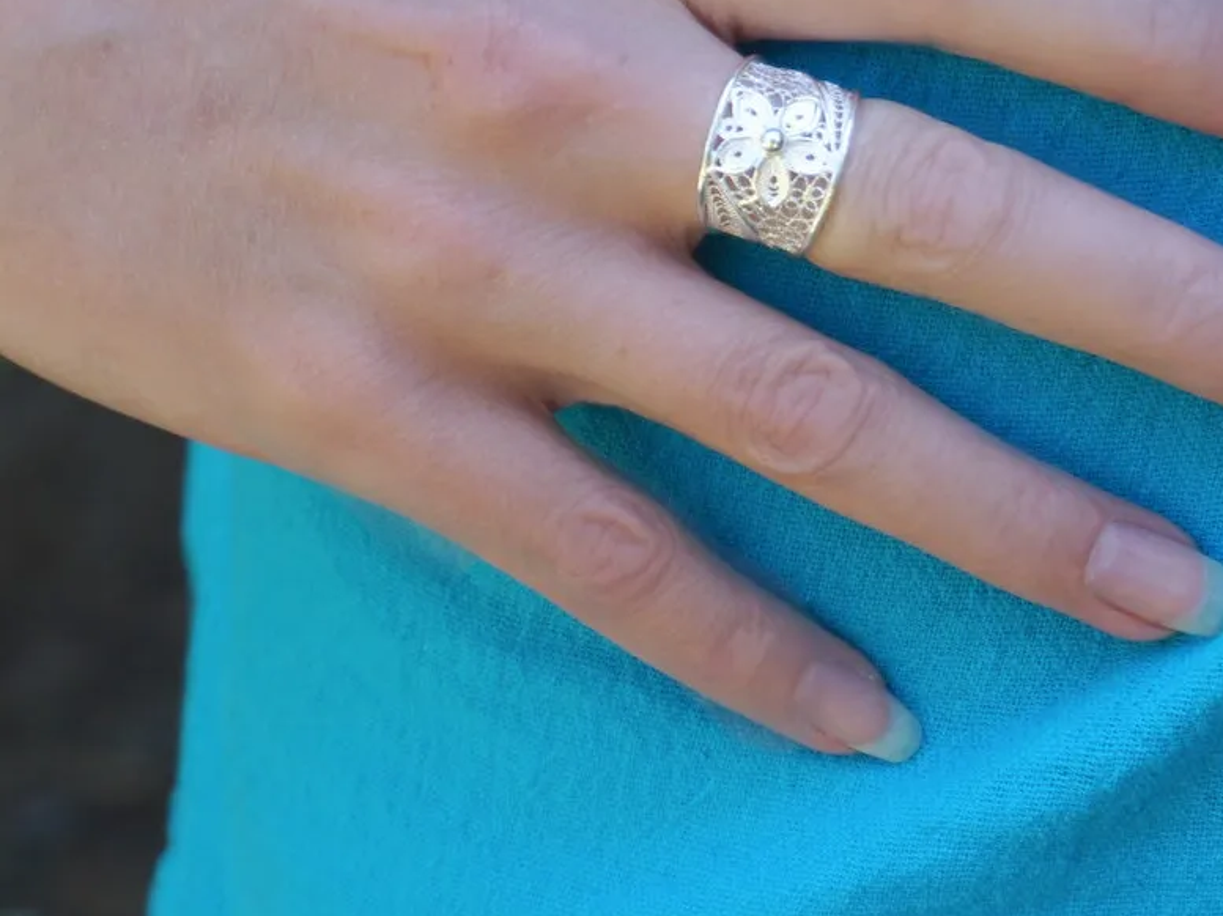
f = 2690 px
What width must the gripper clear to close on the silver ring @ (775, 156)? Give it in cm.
Probably around 1.9 centimeters.
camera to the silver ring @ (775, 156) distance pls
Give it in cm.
The camera is 29.4 centimeters from the silver ring @ (775, 156).
